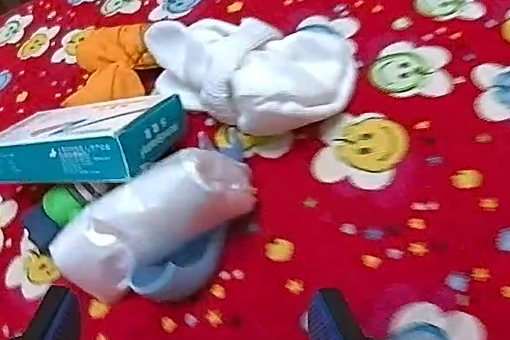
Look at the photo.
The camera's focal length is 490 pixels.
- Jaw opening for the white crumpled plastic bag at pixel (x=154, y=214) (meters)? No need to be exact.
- 0.03 meters
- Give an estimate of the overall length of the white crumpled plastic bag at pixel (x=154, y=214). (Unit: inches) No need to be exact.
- 3 inches
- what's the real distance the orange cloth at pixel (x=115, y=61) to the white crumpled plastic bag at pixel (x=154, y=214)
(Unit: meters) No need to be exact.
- 0.12 meters
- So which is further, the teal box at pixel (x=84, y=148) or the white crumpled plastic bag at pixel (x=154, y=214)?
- The teal box
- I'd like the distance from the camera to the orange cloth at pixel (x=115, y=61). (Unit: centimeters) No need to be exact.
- 25 centimeters
